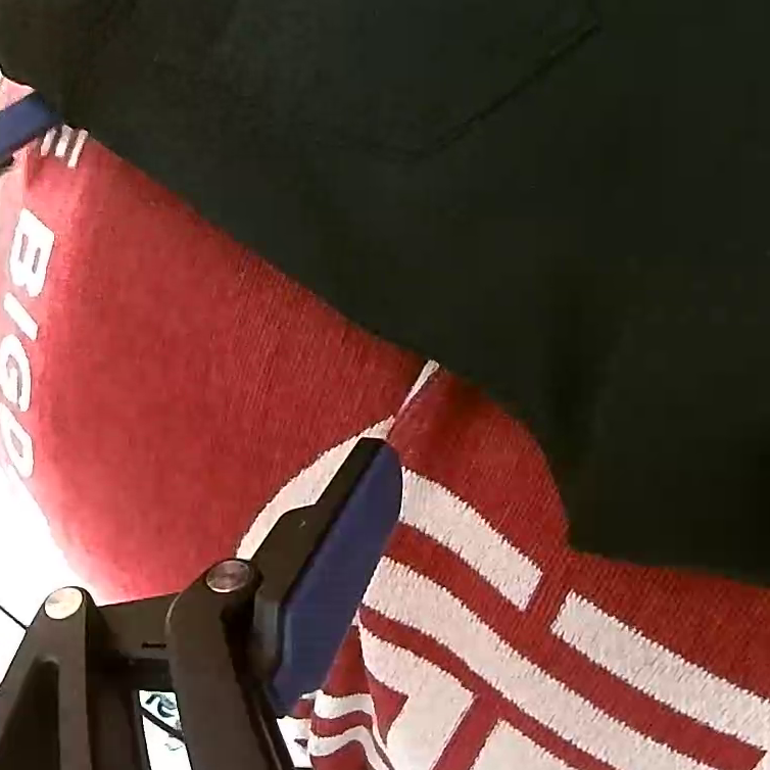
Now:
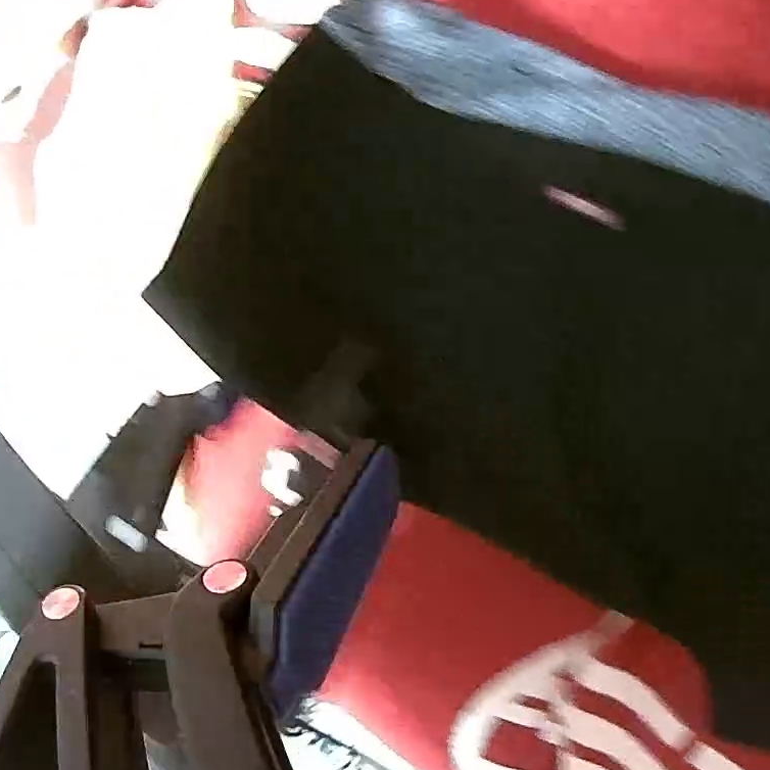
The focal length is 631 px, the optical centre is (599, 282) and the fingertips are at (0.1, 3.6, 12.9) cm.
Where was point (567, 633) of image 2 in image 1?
[364, 425]
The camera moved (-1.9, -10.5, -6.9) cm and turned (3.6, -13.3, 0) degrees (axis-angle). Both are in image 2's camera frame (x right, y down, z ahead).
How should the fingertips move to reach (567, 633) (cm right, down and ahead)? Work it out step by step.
Match in image 1: (364, 425)
Lens distortion: too large to triangulate
Depth by eye ≈ 24.8 cm
Right of the camera ≈ -1.4 cm
Down from the camera ≈ 15.6 cm
From the fingertips = (right, down, depth) - fingertips = (-1.4, 15.6, 24.8) - (0.1, 3.6, 12.9) = (-1.5, 12.0, 11.9) cm
Between the fingers? no
